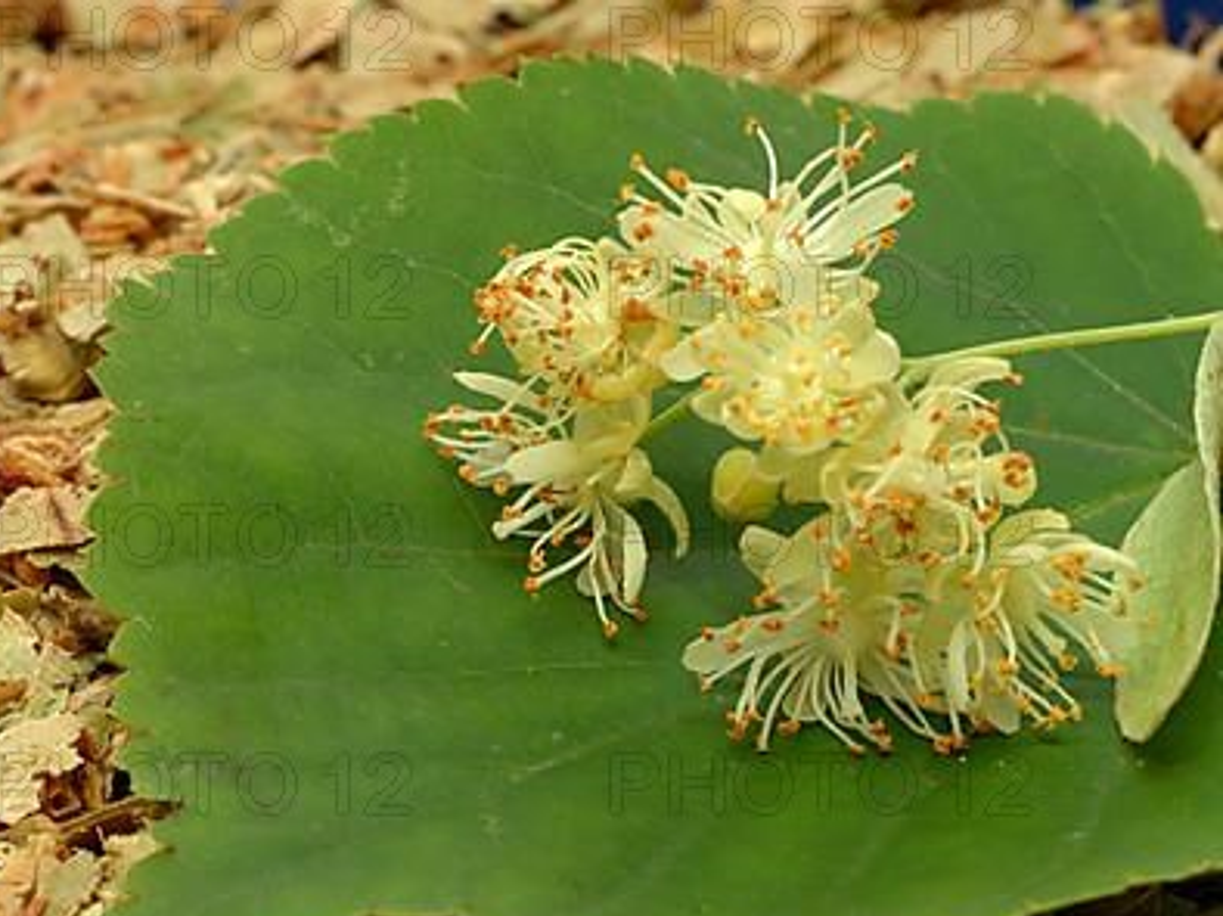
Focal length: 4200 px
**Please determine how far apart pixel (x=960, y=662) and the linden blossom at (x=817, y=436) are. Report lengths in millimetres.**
13 millimetres

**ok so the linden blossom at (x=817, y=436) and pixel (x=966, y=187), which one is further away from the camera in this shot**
pixel (x=966, y=187)

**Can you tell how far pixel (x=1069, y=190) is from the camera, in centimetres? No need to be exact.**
23 centimetres

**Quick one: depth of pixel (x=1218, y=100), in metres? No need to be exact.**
0.28 metres

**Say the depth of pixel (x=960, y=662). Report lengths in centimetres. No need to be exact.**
19 centimetres

